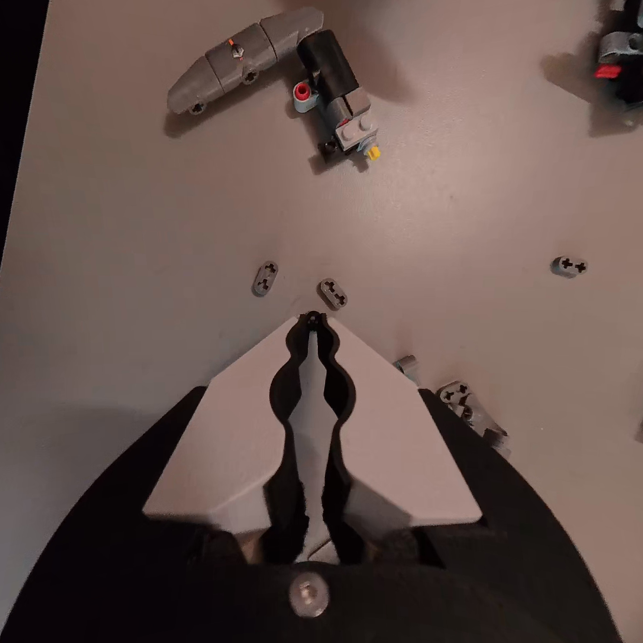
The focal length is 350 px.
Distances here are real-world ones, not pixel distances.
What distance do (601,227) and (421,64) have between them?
0.116m

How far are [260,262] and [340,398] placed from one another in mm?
85

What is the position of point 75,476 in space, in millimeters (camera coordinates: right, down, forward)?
(-118, 74, 156)

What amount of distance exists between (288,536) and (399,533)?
13.8 cm

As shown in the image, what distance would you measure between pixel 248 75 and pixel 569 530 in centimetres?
27.5

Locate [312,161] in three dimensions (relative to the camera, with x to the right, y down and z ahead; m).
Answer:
(-0.005, -0.069, 0.162)

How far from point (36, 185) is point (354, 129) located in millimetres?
134

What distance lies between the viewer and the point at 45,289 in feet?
0.495

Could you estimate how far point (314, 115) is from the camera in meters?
0.161

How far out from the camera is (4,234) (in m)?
0.160

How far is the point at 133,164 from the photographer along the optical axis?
0.502 ft

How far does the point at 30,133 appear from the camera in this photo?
14.7cm

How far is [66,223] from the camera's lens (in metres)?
0.151

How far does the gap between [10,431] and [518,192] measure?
0.857ft

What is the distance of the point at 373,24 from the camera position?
6.37 inches

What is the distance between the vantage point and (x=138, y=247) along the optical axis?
15.5cm

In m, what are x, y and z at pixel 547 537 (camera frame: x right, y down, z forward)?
(0.039, 0.038, 0.058)

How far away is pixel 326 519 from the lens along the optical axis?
0.171m
